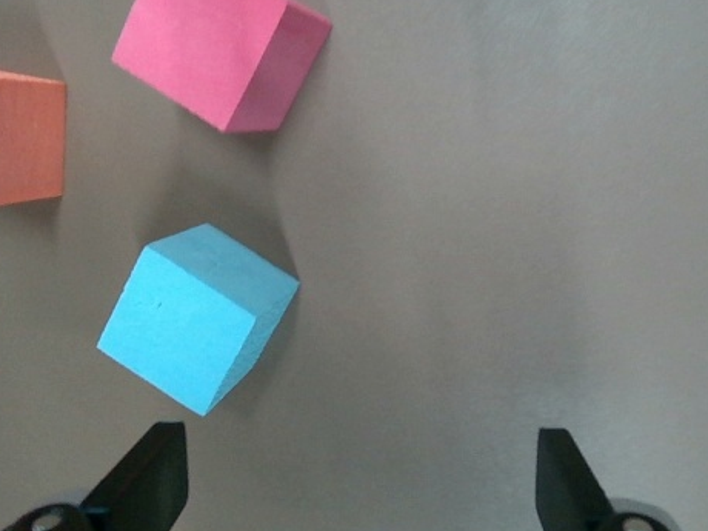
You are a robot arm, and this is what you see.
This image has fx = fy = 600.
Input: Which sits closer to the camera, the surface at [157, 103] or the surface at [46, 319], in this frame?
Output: The nearer one is the surface at [157, 103].
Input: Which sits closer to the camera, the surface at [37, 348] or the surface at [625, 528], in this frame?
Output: The nearer one is the surface at [625, 528].
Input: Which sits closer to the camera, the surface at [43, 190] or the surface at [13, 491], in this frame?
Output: The nearer one is the surface at [43, 190].
